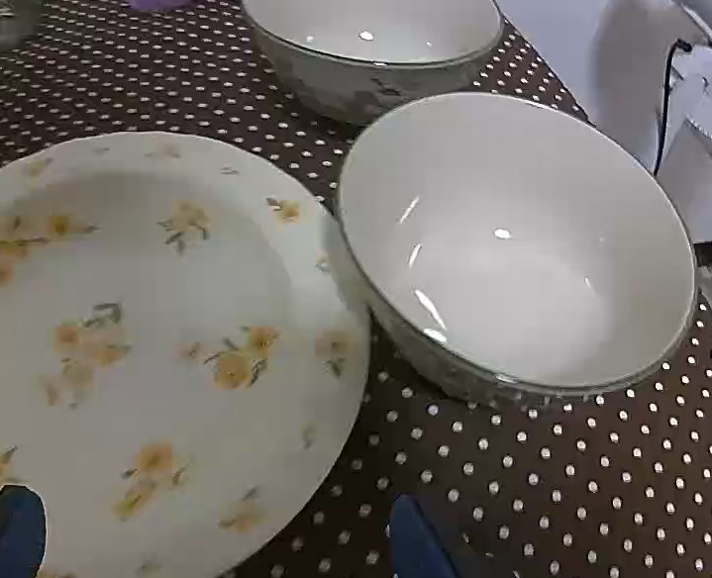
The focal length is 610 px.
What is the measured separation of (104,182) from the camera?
25.0cm

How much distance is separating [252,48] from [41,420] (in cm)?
26.2

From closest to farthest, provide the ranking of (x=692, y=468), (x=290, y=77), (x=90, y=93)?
1. (x=692, y=468)
2. (x=290, y=77)
3. (x=90, y=93)

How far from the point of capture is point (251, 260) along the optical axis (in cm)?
23.5

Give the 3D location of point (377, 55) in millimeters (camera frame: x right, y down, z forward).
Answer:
(16, -126, 316)

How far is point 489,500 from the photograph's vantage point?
0.209 metres

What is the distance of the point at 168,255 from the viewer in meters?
0.248

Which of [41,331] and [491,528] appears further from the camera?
[41,331]

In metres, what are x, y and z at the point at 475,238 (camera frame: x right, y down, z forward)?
(0.049, -0.021, 0.243)

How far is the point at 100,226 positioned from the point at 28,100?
14.8 cm

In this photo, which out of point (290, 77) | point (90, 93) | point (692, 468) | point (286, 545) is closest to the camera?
point (286, 545)

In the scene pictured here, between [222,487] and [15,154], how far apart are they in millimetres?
239

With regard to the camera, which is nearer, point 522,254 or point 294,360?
point 294,360

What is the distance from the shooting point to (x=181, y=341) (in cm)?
22.8

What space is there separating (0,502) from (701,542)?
0.243m

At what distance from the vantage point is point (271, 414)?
7.54 inches

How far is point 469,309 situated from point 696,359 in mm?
120

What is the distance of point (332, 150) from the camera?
1.013ft

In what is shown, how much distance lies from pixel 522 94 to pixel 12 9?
1.121ft

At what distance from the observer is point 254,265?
234 millimetres

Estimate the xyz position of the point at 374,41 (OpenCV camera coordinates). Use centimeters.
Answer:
(1.5, -13.5, 31.7)

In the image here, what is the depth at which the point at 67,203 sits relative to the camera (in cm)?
24.7

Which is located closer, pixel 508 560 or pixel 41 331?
pixel 508 560
